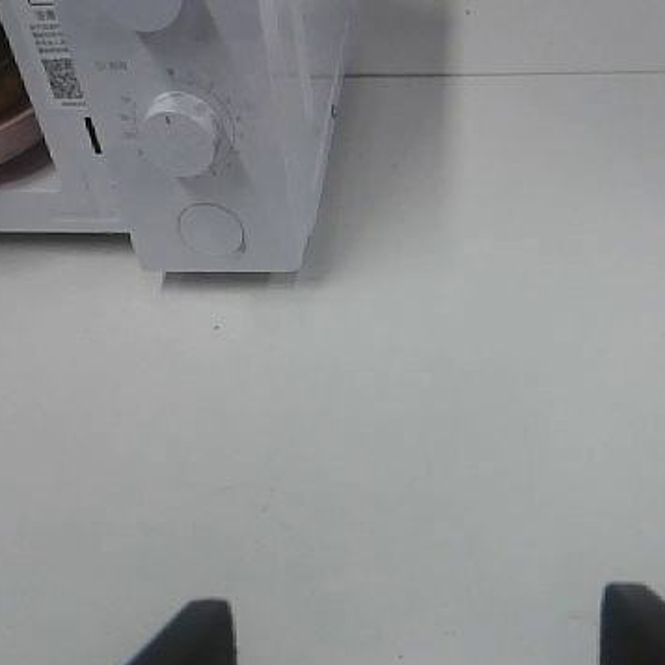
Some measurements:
the round white button at (211, 231), width
(Unit: centimetres) Digits only. 3.4
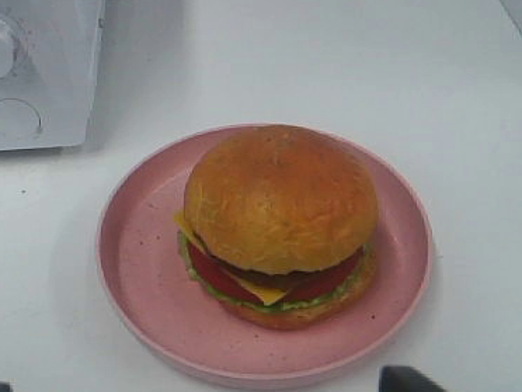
the burger, width
(Unit: centimetres) Digits only. 11.1
